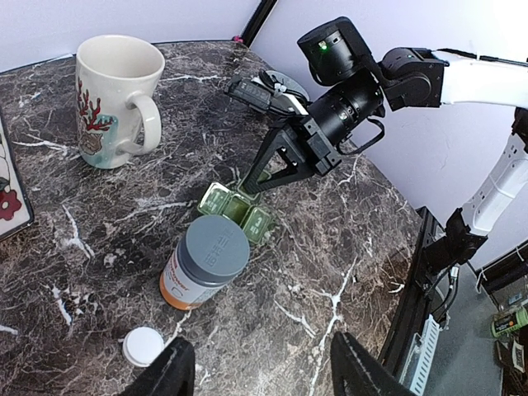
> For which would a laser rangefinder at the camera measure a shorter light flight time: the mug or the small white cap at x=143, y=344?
the small white cap
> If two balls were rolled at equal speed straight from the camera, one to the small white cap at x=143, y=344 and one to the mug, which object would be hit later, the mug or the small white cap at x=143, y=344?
the mug
